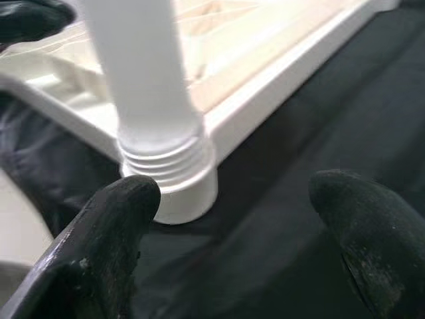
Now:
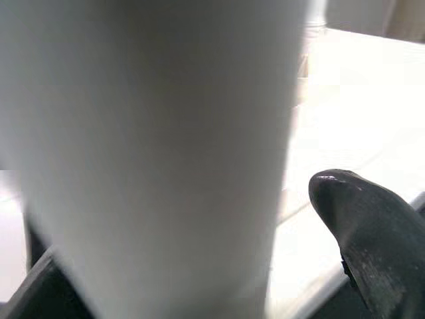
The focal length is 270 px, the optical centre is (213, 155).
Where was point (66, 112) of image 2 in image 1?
out of view
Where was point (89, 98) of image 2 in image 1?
out of view
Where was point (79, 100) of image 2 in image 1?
out of view
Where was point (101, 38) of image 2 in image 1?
out of view
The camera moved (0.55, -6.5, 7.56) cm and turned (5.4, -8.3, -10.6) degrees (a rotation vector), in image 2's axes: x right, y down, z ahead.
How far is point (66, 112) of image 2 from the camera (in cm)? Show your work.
Match in image 1: out of view, so can't triangulate
Depth ≈ 4.2 cm
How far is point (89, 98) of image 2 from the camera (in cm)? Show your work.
Match in image 1: out of view, so can't triangulate
Depth ≈ 3.6 cm
